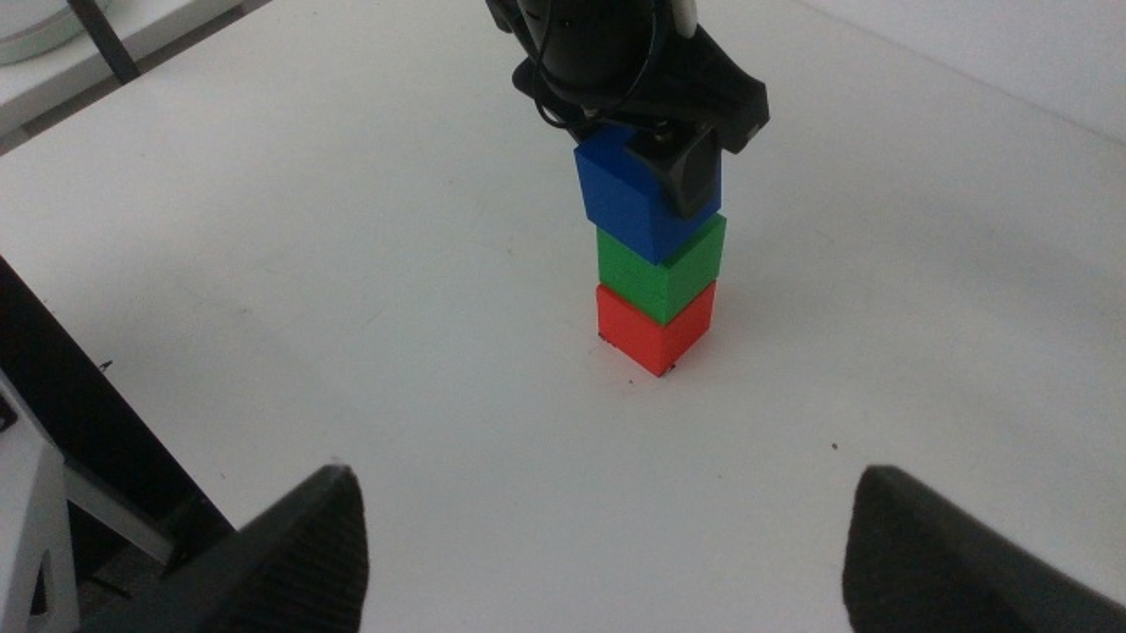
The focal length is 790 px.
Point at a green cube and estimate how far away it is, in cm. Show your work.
Pixel: (662, 287)
Endpoints: (602, 281), (719, 266)
Size in the image = √((719 − 602)² + (281 − 266)²) = 118 px
Physical size ≈ 6.6 cm
Distance = focal length × physical size ÷ size in the image = 790 × 6.6 ÷ 118 = 44.2 cm
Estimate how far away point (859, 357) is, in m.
0.478
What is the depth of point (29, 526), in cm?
41.0
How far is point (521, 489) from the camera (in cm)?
44.6
